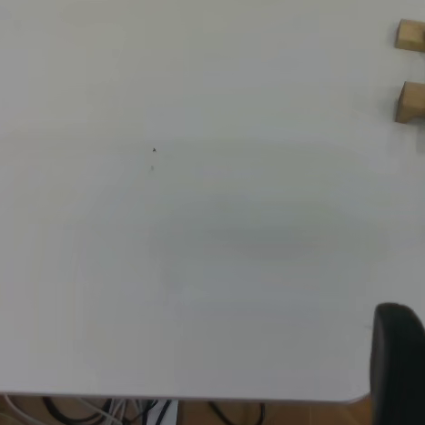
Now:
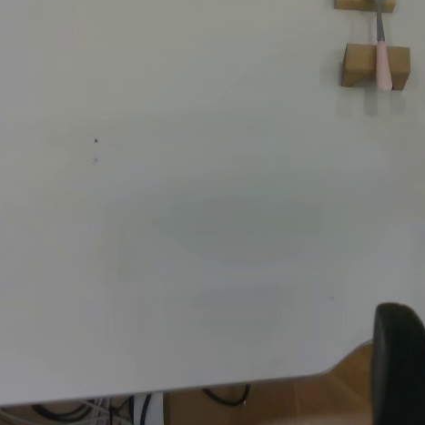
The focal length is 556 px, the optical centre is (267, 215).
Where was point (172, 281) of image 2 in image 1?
[213, 293]
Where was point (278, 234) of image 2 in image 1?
[321, 258]
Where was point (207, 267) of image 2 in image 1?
[247, 283]
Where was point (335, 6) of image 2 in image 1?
[395, 45]
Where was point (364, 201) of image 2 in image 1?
[409, 236]
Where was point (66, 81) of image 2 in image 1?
[132, 92]
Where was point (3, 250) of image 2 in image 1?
[55, 246]
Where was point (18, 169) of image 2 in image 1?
[78, 170]
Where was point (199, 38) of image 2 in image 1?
[261, 64]
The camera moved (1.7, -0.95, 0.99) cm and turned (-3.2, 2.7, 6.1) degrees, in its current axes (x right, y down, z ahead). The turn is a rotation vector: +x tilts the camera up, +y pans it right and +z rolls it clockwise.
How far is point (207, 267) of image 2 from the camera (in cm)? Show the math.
Match in image 1: (247, 283)
Lens distortion: small
With the camera's turn undone = (247, 283) rotated by (3.2, -2.7, -6.1) degrees = (227, 255)
Parallax in x = 227 - 207 = 20 px
Pixels from centre = 227 - 267 = -40 px
Depth = (focal length * move right - pixels from centre * move ahead) / parallax = (556 * 1.7 - (-40) * 0.99) / 20 = (945.2 - (-39.6)) / 20 = 984.8 / 20 = 49.2 cm
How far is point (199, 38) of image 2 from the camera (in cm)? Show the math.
Match in image 1: (261, 64)
Lens distortion: small
With the camera's turn undone = (261, 64) rotated by (3.2, -2.7, -6.1) degrees = (216, 33)
Parallax in x = 216 - 199 = 17 px
Pixels from centre = 216 - 267 = -51 px
Depth = (focal length * move right - pixels from centre * move ahead) / parallax = (556 * 1.7 - (-51) * 0.99) / 17 = (945.2 - (-50.49)) / 17 = 995.69 / 17 = 58.6 cm
